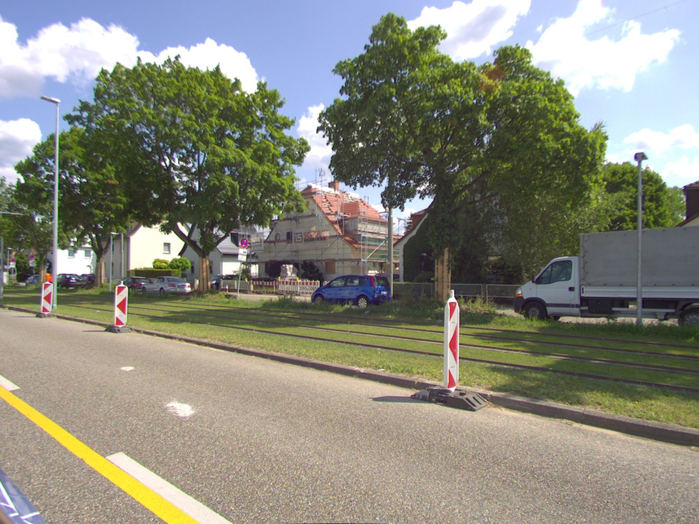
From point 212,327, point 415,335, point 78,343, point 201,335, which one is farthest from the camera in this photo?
point 212,327

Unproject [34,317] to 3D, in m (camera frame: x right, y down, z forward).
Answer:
(-11.56, 1.98, 15.74)

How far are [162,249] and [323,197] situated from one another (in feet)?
107

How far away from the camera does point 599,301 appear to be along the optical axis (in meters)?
13.1

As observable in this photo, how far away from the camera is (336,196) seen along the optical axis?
44.5 m

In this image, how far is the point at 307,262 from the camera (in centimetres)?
3934

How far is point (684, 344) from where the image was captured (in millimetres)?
9729

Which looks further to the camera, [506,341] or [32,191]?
[32,191]

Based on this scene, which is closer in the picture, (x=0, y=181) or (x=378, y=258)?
(x=378, y=258)

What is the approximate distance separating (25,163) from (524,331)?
41611 millimetres

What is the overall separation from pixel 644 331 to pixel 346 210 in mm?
32107

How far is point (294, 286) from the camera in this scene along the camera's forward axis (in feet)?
107

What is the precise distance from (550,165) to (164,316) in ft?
46.7

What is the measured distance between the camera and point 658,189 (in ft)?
129

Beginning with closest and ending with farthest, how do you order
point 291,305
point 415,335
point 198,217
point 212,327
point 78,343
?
point 78,343 < point 415,335 < point 212,327 < point 291,305 < point 198,217

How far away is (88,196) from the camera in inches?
1427

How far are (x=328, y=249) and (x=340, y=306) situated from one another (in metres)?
21.2

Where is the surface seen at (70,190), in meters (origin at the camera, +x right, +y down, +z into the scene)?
(-24.84, -6.16, 38.23)

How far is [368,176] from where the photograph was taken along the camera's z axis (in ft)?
64.1

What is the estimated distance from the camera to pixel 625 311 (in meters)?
13.0

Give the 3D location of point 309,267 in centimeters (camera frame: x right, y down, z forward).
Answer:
(-357, 50, 3883)

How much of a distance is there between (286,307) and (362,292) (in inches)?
138

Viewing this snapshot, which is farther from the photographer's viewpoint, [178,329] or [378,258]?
[378,258]
